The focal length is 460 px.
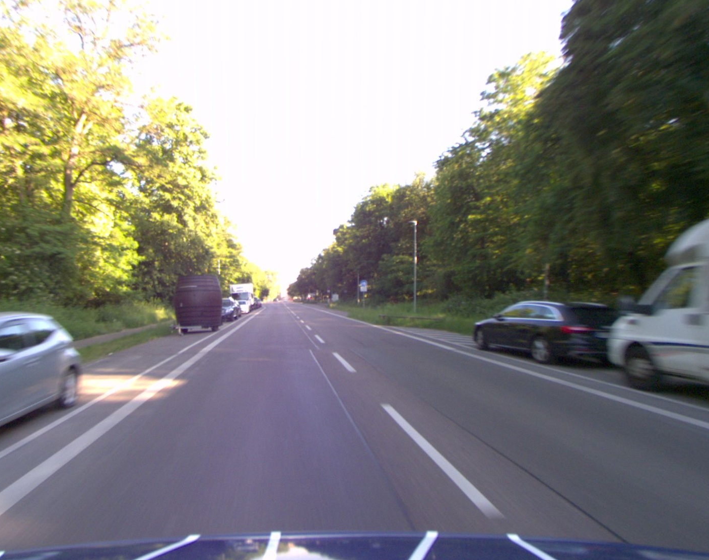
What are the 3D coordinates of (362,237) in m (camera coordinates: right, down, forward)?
(0.38, -5.35, 60.59)

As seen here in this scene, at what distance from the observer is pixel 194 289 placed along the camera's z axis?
20552 millimetres

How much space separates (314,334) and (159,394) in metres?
11.1

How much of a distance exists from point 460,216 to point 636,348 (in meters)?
31.1

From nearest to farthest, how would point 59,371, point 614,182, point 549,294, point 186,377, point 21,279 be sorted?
point 59,371
point 186,377
point 614,182
point 21,279
point 549,294

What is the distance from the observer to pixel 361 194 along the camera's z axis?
75019mm

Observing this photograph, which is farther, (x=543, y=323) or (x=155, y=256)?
(x=155, y=256)

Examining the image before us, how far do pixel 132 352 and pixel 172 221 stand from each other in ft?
90.5

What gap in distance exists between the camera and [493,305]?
30.0m

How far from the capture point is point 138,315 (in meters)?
27.5

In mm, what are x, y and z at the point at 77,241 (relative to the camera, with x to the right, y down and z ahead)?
(-13694, -1915, 20811)

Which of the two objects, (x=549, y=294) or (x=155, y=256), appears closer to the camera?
(x=549, y=294)

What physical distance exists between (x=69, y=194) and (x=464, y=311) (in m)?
25.4

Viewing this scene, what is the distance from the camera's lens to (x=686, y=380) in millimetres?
7561

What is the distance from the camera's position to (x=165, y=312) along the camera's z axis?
33.8 m

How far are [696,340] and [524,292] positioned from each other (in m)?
22.3

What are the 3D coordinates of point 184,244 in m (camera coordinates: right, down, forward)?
(-15.25, -3.17, 38.93)

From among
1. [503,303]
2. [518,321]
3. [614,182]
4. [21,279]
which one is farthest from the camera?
[503,303]

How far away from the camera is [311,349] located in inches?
543

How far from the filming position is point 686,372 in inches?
297

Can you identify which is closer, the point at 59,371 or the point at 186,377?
the point at 59,371

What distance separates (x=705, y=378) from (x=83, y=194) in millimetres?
30551

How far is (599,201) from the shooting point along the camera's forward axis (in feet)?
47.5
